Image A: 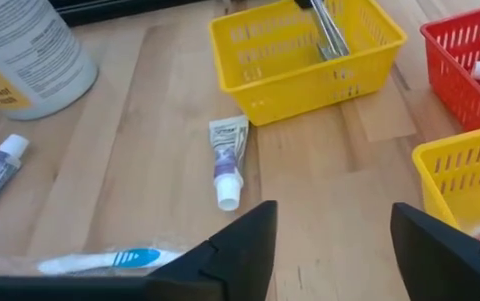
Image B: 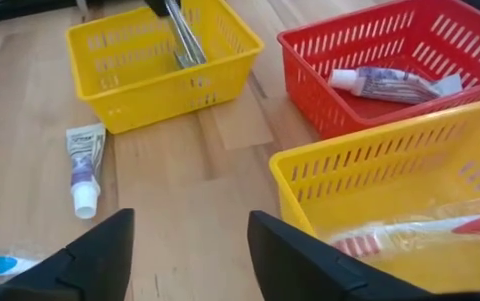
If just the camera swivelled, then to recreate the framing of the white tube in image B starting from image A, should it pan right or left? Right
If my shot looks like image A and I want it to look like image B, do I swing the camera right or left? Right
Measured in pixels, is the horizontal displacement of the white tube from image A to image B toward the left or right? Left
